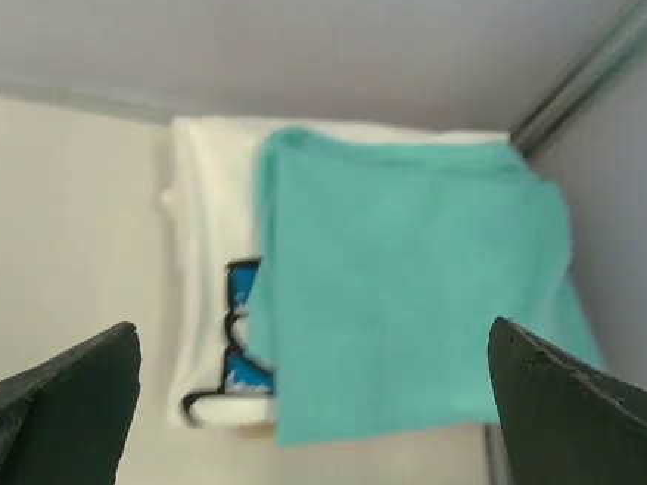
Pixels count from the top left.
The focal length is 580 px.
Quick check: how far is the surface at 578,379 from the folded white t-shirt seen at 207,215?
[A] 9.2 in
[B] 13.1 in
B
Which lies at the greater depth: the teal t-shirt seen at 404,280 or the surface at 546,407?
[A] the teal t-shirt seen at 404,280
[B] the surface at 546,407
A
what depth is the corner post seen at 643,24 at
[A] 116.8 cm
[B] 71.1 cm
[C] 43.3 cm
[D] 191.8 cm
C
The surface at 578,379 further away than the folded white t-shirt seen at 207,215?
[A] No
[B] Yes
A
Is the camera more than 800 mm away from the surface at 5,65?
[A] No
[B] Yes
A
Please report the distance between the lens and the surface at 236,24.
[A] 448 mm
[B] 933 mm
A
